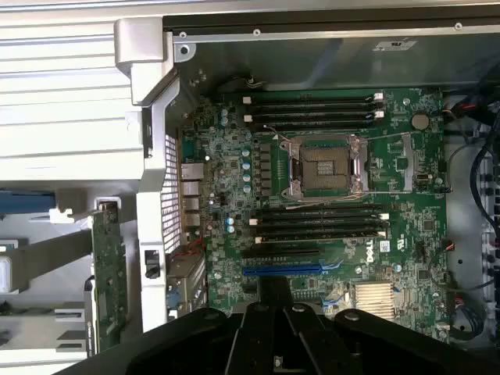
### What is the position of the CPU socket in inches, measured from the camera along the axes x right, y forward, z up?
3.4, 14.0, 1.2

